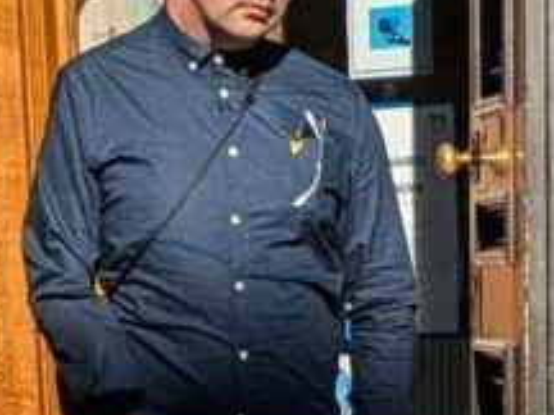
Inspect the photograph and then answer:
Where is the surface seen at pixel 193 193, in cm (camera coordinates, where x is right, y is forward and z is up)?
(-14, 205, 2)

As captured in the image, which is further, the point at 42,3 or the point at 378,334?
the point at 42,3

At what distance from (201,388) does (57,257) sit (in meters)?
0.32

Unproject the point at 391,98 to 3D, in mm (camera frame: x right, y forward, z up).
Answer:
(276, 2996, 263)

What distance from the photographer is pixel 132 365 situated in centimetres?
201

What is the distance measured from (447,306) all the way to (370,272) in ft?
2.77

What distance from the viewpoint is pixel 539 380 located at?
2208 mm

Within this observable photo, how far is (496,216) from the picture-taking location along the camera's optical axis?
93.8 inches

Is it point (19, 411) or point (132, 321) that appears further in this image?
point (19, 411)

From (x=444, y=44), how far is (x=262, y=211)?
1.04 meters

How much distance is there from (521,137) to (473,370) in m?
0.54

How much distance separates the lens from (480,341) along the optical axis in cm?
243

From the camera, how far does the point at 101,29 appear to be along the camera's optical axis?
3.16m

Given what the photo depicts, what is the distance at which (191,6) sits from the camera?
7.02 feet

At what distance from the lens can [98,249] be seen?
2080 mm

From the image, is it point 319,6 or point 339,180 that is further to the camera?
point 319,6

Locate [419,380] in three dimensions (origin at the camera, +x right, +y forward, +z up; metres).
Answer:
(0.34, 2.98, -0.42)

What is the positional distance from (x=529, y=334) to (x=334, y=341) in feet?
1.18

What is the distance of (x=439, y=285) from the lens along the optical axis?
118 inches

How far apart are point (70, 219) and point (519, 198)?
31.6 inches

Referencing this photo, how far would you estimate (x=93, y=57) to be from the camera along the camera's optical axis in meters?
2.15
